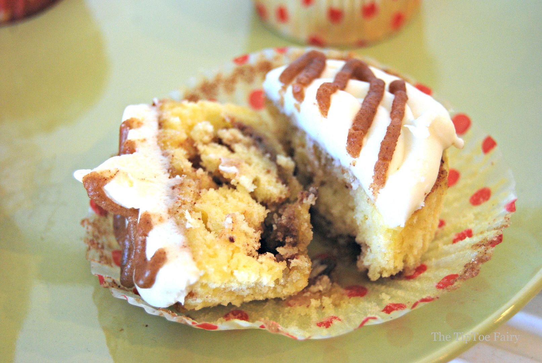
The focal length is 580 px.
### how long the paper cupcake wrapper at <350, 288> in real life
~12.2 cm

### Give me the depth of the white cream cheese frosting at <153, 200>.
~14.9 cm

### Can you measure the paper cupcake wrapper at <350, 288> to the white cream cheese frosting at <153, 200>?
~6.3 cm

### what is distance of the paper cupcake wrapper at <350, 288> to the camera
~16.8 cm

